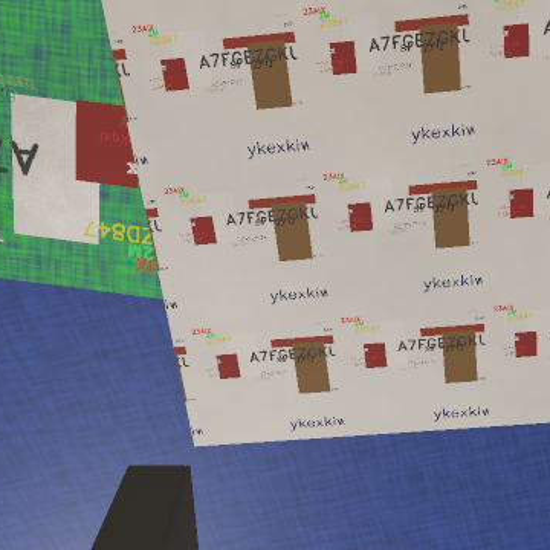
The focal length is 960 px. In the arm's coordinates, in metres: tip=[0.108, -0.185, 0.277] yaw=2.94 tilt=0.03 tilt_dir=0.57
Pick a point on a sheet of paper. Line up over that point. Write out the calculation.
Sheet of paper: at (405, 208)
Where the gripper would land: (405, 113)
Error right in the picture ≈ 0.001 m
Error up in the picture ≈ -0.039 m
Picture right, in the arm's axes = (cos(yaw), sin(yaw)) = (cos(2.94), sin(2.94)) = (-0.980, 0.200)
Picture up, in the arm's axes = (-sin(yaw), cos(yaw)) = (-0.200, -0.980)
Move = error right * picture right + error up * picture up = 0.001 * (-0.980, 0.200) + (-0.039) * (-0.200, -0.980) = (0.007, 0.038) m
Goal = tip + move = (0.108, -0.185) + (0.007, 0.038) = (0.115, -0.147) m
Length of the move = sqrt(0.007^2 + 0.038^2) = 0.039 m
Lined up already (within 0.02 m)? 0.039 >= 0.02, so no
